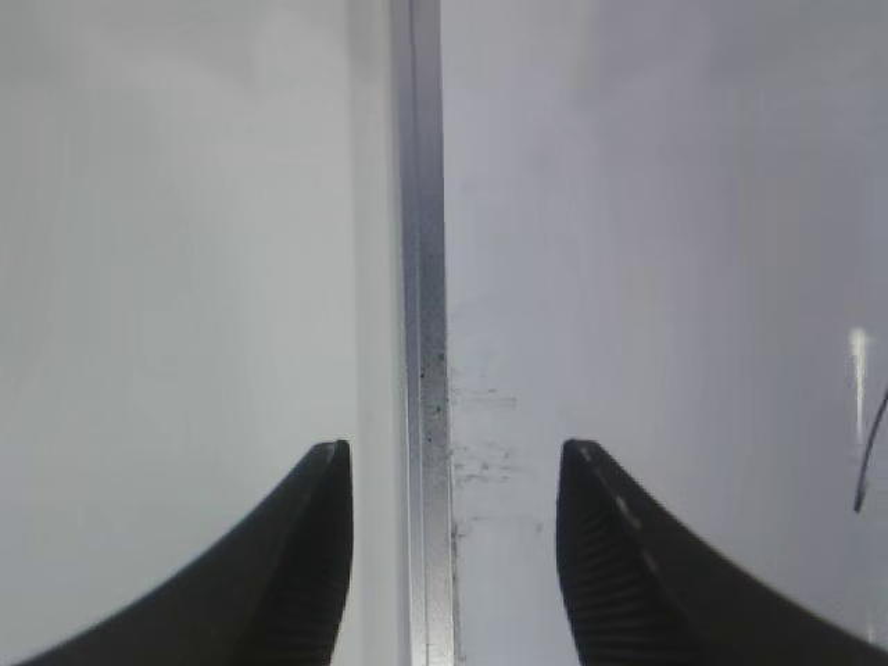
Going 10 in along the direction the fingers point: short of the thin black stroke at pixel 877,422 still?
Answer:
no
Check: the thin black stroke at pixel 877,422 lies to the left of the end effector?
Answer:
no
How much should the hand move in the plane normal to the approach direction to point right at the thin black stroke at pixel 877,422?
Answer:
7.3 in right / 3.1 in down
